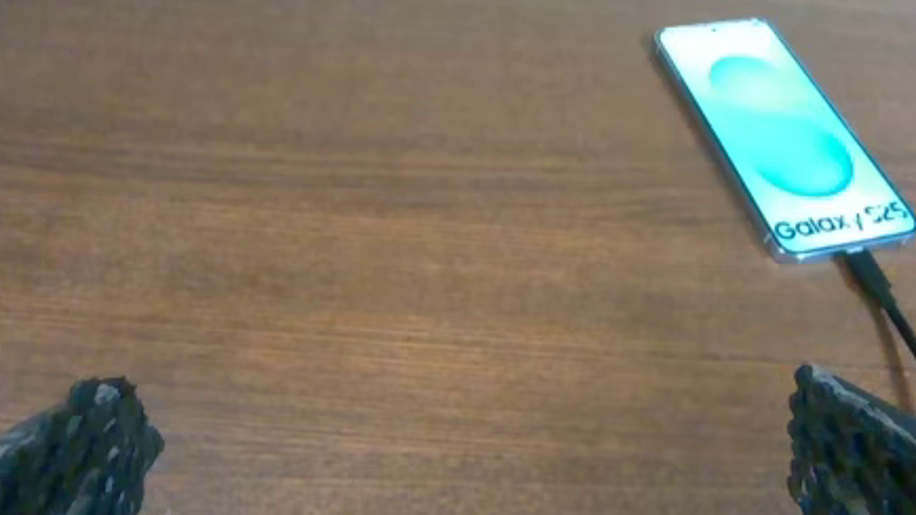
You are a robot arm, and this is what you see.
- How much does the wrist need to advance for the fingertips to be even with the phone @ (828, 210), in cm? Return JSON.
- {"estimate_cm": 19.3}
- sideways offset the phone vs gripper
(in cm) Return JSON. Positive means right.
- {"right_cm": 15.6}
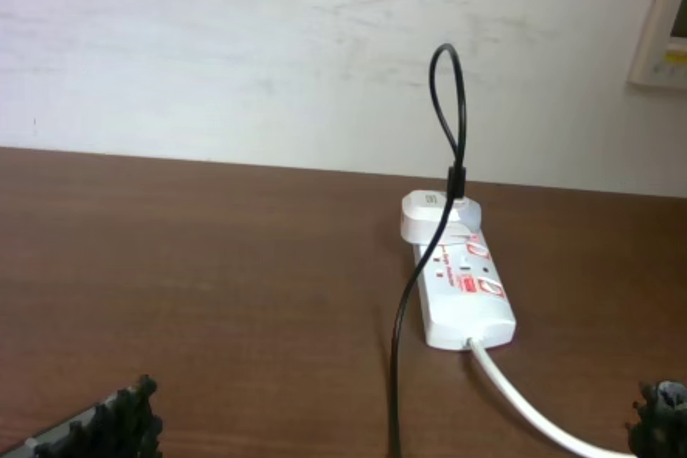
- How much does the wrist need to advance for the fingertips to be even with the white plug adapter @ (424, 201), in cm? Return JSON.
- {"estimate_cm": 33.4}
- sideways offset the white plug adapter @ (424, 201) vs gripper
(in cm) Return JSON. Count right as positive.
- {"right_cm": 2.1}
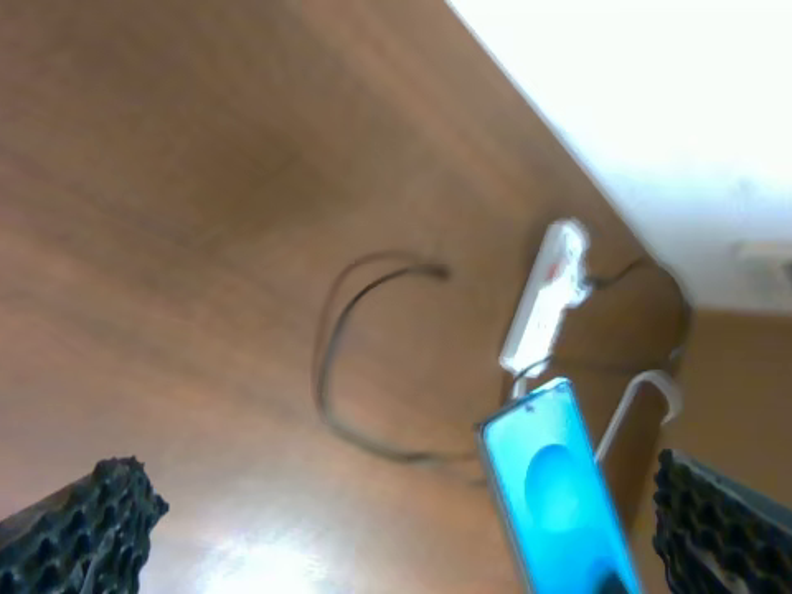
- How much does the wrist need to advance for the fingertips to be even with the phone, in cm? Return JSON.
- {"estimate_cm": 12.7}
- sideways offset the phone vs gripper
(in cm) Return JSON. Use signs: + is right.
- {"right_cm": 6.8}
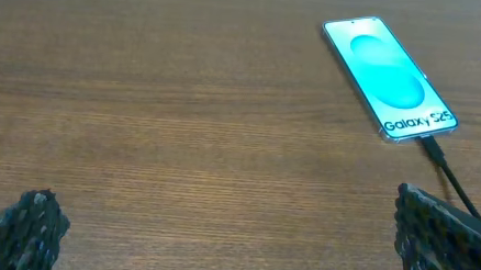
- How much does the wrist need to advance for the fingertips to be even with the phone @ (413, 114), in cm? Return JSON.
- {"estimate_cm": 19.2}
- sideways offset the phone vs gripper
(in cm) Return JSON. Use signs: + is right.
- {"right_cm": 15.6}
